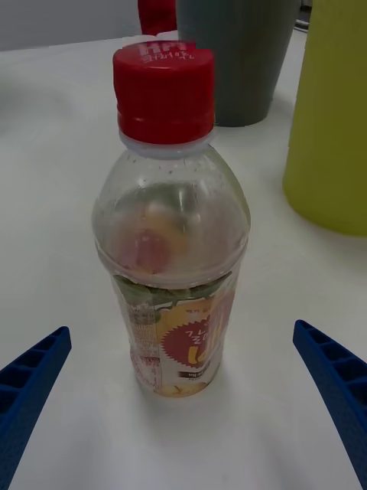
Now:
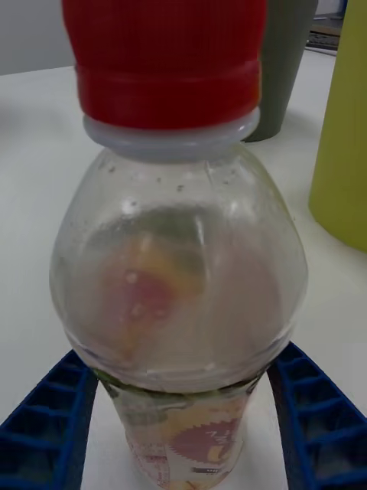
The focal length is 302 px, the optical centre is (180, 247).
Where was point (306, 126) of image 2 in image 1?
[292, 111]
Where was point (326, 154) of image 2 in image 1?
[294, 139]
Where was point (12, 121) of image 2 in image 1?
[15, 100]
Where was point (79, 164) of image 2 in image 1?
[80, 144]
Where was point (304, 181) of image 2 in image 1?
[282, 163]
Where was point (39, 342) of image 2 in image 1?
[48, 291]
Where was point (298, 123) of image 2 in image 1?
[284, 108]
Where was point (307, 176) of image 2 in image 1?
[285, 159]
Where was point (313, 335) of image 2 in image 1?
[270, 290]
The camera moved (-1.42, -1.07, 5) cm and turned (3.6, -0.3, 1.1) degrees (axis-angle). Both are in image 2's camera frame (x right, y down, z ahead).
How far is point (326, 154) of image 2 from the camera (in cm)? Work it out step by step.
In image 1: (294, 139)
Lens distortion: small
Corrected for the turn = (294, 139) rotated by (-3.6, 0.3, -1.1) degrees = (292, 158)
Parallax in x = 292 − 326 = -34 px
Pixels from centre = 292 − 180 = 112 px
Depth = (focal length × move right − pixels from centre × move ahead) ÷ parallax = (302 × (-1.42) − 112 × 5) ÷ (-34) = (-428.84 − 560) ÷ (-34) = -988.84 ÷ (-34) = 29.1 cm
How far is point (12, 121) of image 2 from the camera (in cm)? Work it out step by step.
In image 1: (15, 100)
Lens distortion: small
Corrected for the turn = (15, 100) rotated by (-3.6, 0.3, -1.1) degrees = (19, 126)
Parallax in x = 19 − 12 = 7 px, too small to triangulate
Depth ≈ 55.7 cm
